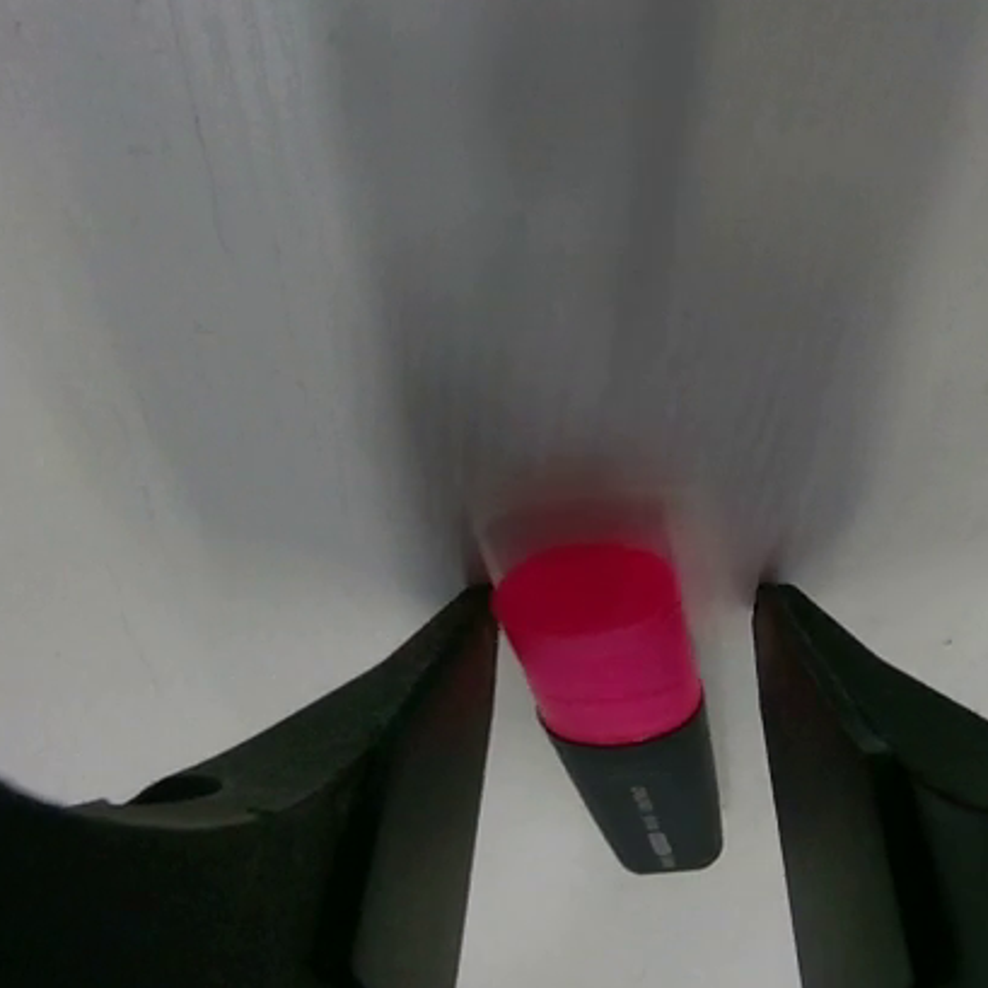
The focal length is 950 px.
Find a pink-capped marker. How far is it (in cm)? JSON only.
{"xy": [593, 622], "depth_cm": 12.4}
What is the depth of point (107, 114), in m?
0.08
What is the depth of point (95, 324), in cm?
10.2
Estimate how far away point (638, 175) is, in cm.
9.1
